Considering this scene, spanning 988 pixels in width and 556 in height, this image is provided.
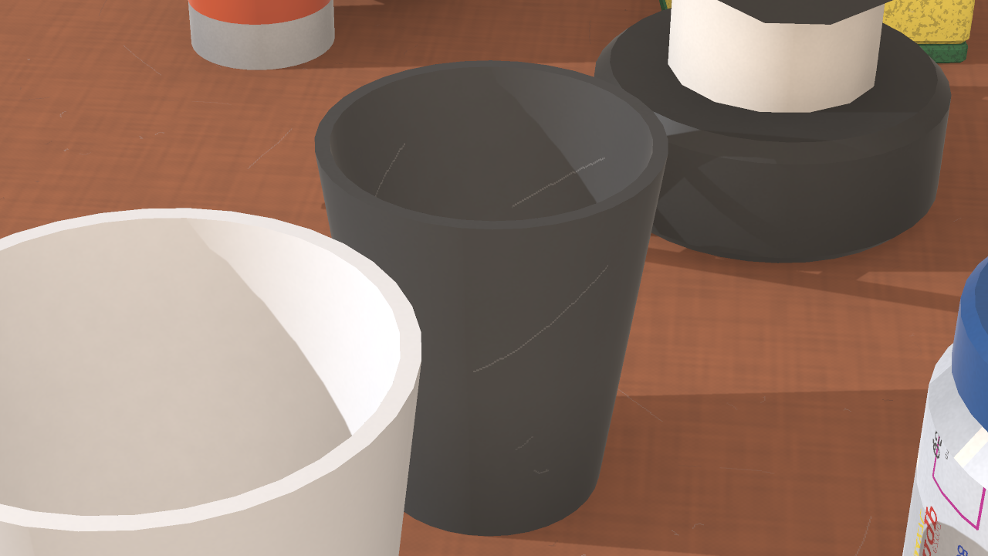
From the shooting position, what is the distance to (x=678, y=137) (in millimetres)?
496

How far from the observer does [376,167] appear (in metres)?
0.42

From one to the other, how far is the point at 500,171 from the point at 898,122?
0.403 ft

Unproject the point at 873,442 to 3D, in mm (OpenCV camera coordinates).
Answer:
(85, 37, 444)

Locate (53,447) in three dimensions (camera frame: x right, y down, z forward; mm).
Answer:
(-70, 27, 317)

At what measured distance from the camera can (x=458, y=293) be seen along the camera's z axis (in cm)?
37.4

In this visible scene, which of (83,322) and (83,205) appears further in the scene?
(83,205)

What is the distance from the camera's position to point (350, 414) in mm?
307

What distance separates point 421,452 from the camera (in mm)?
405

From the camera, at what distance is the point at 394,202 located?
423 mm

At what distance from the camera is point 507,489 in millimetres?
407

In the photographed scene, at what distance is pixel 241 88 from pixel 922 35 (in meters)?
0.20

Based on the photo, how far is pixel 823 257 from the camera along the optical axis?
50.6 cm

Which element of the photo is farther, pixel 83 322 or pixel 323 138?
pixel 323 138

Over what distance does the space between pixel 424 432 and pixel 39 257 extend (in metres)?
0.12

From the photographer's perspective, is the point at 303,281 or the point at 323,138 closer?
the point at 303,281

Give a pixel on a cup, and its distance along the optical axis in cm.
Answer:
(502,284), 37.2 cm

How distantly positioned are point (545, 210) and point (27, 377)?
0.493 ft
